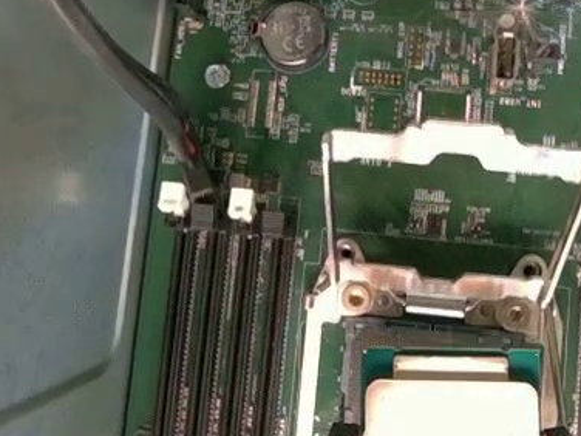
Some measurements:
- the coin battery width (real): 2.1 centimeters
- depth to the cpu cover: 13.4 centimeters
